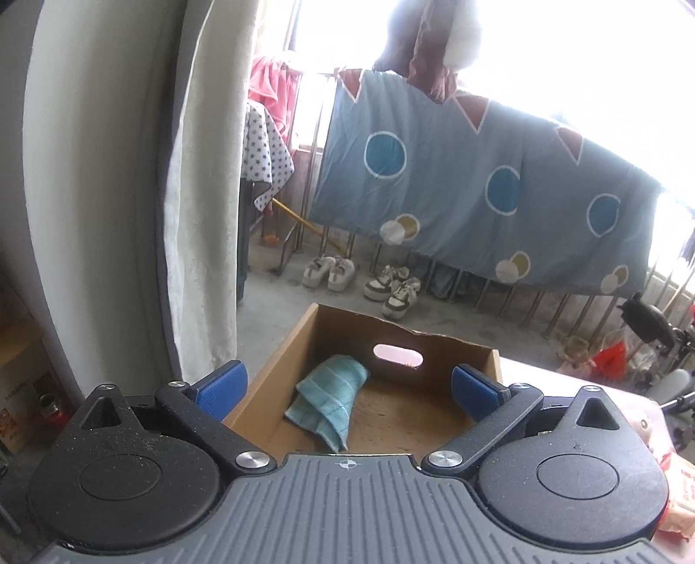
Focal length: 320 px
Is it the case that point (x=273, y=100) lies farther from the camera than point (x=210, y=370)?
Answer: yes
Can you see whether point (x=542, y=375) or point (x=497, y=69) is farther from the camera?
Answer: point (x=497, y=69)
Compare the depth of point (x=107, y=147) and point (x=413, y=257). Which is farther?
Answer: point (x=413, y=257)
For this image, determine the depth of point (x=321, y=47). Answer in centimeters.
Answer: 149
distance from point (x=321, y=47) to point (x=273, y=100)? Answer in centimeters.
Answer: 54
